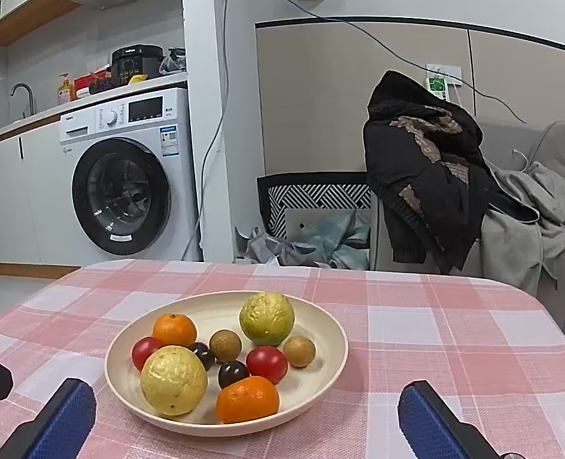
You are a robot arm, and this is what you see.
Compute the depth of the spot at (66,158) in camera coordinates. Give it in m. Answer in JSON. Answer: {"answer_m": 1.27}
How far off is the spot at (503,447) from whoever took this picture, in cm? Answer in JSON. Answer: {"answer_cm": 17}
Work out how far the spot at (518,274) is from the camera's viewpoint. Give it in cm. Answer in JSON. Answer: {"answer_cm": 85}
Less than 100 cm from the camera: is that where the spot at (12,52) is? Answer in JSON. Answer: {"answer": false}
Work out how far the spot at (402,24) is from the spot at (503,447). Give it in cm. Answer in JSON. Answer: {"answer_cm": 168}
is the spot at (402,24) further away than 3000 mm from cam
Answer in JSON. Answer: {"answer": false}
